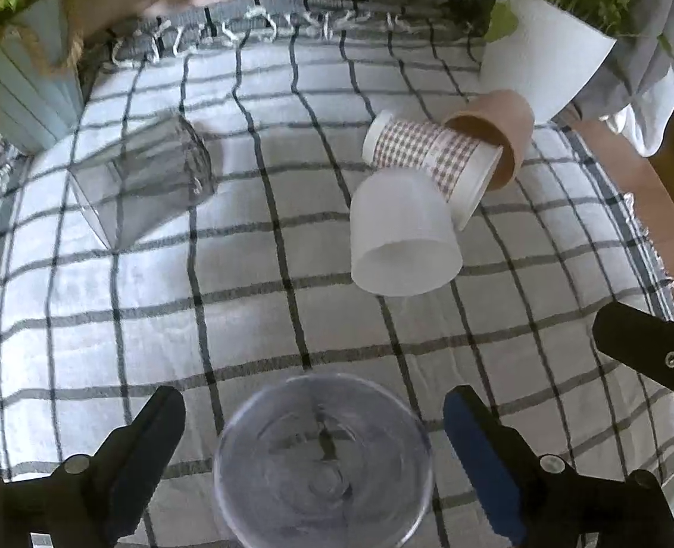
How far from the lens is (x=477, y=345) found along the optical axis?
0.247 meters

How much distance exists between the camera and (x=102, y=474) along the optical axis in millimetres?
61

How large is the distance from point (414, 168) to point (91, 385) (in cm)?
27.0

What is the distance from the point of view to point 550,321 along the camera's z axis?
26.5 cm

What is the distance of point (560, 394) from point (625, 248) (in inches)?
7.93

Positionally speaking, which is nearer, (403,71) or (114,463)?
(114,463)

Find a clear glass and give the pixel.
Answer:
[145,178]

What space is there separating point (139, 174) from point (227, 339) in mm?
128

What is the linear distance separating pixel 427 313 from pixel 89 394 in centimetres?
24.0

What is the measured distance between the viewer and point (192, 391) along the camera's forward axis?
8.10 inches

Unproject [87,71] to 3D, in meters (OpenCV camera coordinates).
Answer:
(-0.294, -0.250, 0.315)

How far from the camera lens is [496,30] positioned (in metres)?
0.279

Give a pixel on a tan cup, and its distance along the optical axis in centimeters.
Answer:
(493, 128), 25.9 centimeters

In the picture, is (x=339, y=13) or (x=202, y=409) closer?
(x=202, y=409)

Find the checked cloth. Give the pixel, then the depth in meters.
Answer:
(258,274), 0.246 meters

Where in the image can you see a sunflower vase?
(20, 65)

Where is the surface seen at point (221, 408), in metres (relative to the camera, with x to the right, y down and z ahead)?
(-0.070, 0.082, 0.204)

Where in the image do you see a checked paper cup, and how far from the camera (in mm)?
(428, 164), 244 mm

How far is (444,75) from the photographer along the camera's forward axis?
396mm

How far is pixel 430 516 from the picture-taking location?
19.1 centimetres

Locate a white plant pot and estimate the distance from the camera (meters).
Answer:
(544,50), 0.273 meters

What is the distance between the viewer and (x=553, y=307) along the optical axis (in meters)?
0.271

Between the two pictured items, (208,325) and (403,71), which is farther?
(403,71)
